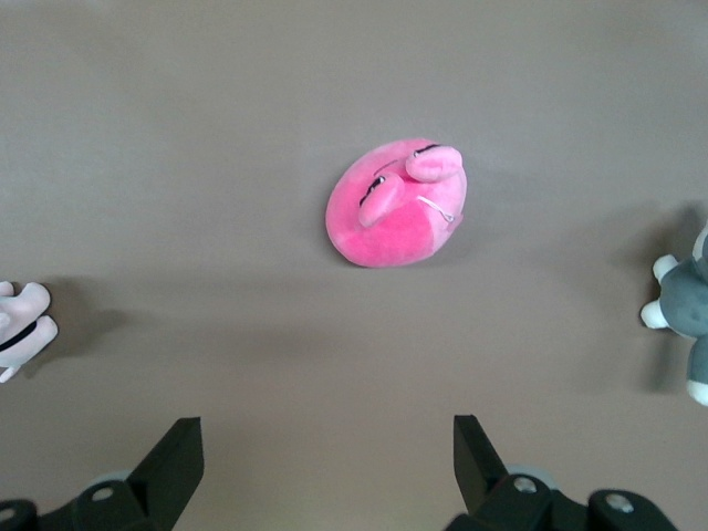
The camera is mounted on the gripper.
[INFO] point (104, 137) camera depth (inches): 23.8
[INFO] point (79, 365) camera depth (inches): 25.4
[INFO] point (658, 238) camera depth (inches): 24.7
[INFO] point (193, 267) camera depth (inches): 24.8
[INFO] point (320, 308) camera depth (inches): 25.1
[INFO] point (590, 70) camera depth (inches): 23.6
